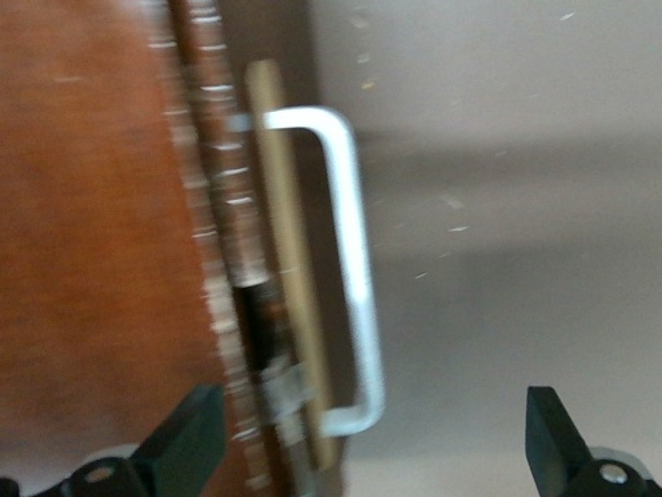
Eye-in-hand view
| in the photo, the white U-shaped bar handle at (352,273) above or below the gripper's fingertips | above |
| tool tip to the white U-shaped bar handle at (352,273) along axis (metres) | 0.075 |
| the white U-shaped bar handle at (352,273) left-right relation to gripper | left |
